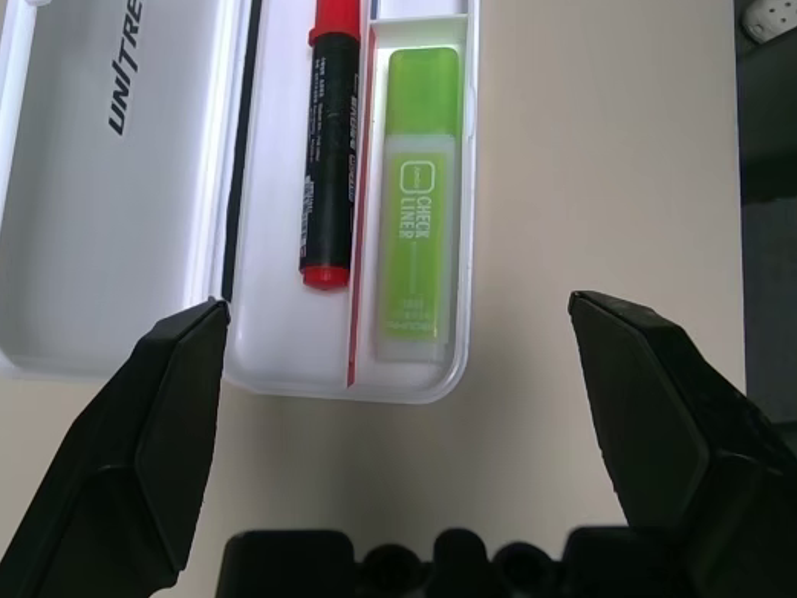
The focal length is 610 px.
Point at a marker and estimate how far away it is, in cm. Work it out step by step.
Location: (335, 34)
Endpoints: (310, 126), (357, 128)
Span in the image = √((357 - 310)² + (128 - 126)²) = 47 px
Physical span ≈ 1.7 cm
Distance = focal length · physical span / span in the image = 610 · 1.7 / 47 = 22.1 cm
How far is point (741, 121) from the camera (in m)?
0.386
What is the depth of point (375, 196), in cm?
21.5
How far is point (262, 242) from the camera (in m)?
0.218
